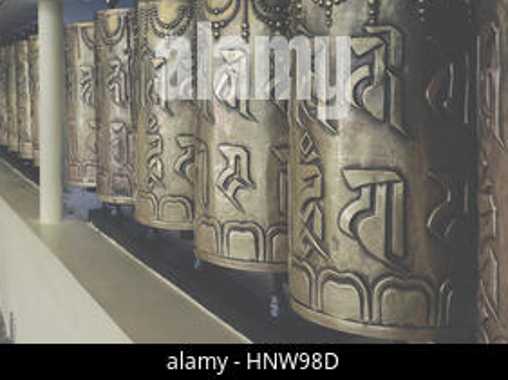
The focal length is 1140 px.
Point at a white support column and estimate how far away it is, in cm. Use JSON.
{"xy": [51, 107], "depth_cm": 372.1}
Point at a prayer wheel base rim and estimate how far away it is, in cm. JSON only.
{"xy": [384, 330], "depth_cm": 176.1}
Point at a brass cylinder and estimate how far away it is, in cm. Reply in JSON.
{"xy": [384, 136], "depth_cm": 174.7}
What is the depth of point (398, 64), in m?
1.736
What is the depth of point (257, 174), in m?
2.143
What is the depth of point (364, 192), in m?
1.761
